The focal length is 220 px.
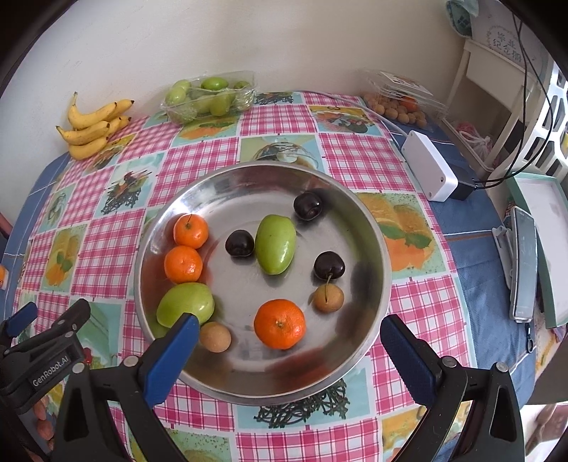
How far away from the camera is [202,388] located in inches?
4.99

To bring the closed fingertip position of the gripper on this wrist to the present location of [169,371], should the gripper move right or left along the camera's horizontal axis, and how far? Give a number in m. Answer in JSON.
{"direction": "left", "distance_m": 0.049}

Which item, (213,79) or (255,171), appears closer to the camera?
(255,171)

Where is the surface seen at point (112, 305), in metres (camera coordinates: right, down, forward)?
(-0.198, 0.062, 0.182)

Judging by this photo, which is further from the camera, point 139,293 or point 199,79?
point 199,79

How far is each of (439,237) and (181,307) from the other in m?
0.289

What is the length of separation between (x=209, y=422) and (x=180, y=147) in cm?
37.2

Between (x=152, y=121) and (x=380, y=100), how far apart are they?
0.514 metres

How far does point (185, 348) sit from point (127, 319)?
154 millimetres

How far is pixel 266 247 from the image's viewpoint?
0.183 metres

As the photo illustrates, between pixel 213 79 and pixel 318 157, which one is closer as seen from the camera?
pixel 318 157

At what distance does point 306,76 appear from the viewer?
369 millimetres

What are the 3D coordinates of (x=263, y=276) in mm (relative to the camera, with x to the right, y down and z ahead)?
(-23, 24, 203)

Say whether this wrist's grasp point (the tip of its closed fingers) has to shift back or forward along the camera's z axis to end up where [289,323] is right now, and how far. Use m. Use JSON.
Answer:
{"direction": "forward", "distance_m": 0.023}

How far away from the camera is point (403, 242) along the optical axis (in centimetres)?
22.1

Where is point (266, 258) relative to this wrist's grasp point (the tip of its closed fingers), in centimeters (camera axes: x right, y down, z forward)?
(-1.9, -3.0, 5.3)

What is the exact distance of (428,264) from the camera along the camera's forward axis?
0.208 metres

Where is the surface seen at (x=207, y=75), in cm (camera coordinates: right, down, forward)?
(-17.6, -38.4, 33.9)

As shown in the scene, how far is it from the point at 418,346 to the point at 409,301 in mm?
137

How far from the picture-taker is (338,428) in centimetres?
13.5

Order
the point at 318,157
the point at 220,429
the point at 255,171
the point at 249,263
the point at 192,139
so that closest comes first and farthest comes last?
the point at 220,429 < the point at 249,263 < the point at 255,171 < the point at 318,157 < the point at 192,139

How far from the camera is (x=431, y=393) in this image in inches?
2.04

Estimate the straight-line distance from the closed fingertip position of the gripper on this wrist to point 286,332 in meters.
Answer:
0.030

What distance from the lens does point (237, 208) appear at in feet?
0.778

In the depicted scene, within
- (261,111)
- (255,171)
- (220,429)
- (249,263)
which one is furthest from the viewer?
(261,111)

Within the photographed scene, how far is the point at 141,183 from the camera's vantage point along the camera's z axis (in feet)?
0.868

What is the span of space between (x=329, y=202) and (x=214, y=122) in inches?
10.66
